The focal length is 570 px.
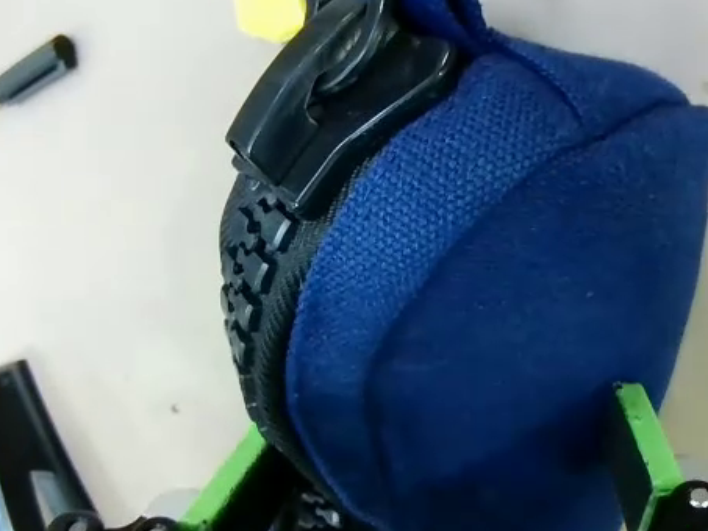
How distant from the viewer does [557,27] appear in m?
0.14

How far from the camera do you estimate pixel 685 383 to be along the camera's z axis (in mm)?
141

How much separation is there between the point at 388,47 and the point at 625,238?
0.187 ft

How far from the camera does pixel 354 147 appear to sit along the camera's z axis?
0.08 meters

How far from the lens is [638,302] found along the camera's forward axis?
10.6 cm

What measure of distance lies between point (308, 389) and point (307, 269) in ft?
0.06

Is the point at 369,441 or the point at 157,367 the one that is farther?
the point at 157,367

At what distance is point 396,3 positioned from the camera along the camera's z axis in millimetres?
85

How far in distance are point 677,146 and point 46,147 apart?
0.22 meters

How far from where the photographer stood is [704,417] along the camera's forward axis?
0.462ft

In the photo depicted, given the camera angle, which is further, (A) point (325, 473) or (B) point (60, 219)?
(B) point (60, 219)

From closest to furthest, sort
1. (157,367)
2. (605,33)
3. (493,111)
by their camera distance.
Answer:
1. (493,111)
2. (605,33)
3. (157,367)

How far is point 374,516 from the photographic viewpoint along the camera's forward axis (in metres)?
0.10

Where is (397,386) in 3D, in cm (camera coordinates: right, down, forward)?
(0.7, 2.0, 9.5)

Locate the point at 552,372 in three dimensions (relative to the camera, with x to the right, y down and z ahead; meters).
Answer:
(0.038, 0.021, 0.103)

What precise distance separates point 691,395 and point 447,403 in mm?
91

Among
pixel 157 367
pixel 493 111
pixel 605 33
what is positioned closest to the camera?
pixel 493 111

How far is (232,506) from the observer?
0.10 meters

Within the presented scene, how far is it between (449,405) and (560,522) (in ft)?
0.17

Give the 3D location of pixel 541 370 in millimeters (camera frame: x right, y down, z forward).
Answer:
(35, 20, 102)

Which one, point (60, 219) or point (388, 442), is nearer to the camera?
point (388, 442)

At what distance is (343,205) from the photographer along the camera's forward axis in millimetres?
86

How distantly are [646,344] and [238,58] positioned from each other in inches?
5.57
